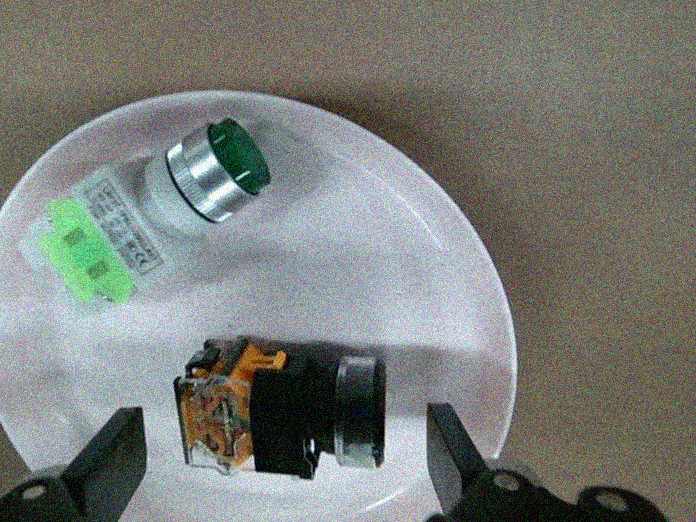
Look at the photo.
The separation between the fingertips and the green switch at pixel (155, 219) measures 8 centimetres.
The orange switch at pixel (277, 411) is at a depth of 15 centimetres.
